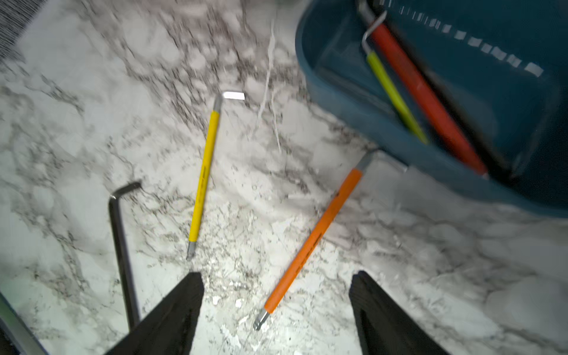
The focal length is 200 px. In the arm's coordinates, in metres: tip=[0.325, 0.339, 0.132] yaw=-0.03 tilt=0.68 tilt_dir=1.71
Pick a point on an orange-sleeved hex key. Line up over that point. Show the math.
Orange-sleeved hex key: at (352, 180)
Going straight down, the gripper lands at: (293, 250)
Gap right in the picture: about 0.062 m
Gap up in the picture: about 0.067 m
Picture right, in the arm's axes = (cos(yaw), sin(yaw)) = (cos(-0.03), sin(-0.03)) = (1.000, -0.030)
Picture up, in the arm's axes = (-sin(yaw), cos(yaw)) = (0.030, 1.000)
Move = gap right * picture right + gap up * picture up = 0.062 * (1.000, -0.030) + 0.067 * (0.030, 1.000) = (0.064, 0.065) m
Goal = tip + move = (0.325, 0.339) + (0.064, 0.065) = (0.389, 0.404) m
Distance to move = sqrt(0.064^2 + 0.065^2) = 0.091 m
Lined up before moving (within 0.02 m)? 0.091 >= 0.02, so no
